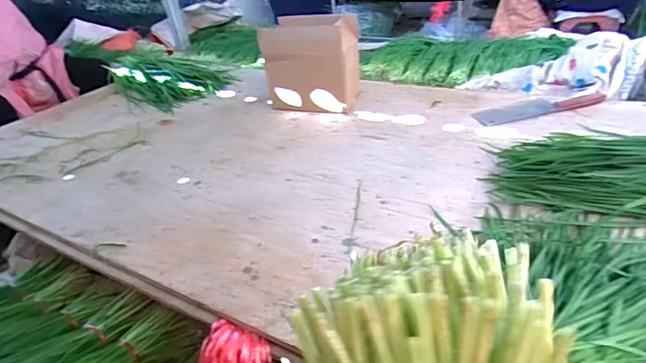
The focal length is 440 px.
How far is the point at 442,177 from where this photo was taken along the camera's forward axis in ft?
2.779

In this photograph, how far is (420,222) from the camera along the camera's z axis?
0.731 meters

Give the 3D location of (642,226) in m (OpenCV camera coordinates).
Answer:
(0.476, 0.067, 0.662)

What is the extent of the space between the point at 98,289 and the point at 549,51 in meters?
1.674

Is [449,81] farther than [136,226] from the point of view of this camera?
Yes

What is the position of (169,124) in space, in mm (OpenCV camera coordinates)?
(-425, -157, 1231)

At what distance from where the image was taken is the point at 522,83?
1.472 meters

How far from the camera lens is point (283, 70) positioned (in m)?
1.146

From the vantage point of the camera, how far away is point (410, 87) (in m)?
1.274

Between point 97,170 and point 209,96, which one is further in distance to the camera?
point 209,96

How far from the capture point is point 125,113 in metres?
1.331

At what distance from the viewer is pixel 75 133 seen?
1.238 m

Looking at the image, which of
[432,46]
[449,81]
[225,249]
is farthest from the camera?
[432,46]

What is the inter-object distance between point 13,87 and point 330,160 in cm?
126.1

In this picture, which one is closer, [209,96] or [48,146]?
[48,146]

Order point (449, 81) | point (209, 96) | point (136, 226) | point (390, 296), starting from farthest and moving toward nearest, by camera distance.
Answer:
1. point (449, 81)
2. point (209, 96)
3. point (136, 226)
4. point (390, 296)

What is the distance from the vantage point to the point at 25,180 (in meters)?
1.032

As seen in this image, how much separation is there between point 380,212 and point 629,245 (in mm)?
368

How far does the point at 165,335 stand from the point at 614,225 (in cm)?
76.5

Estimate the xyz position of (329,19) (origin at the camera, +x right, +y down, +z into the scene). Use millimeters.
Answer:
(17, -411, 1122)

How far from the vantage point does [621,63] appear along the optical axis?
1.348 metres

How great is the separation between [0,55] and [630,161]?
181.8cm

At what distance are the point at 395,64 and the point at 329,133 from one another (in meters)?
0.943
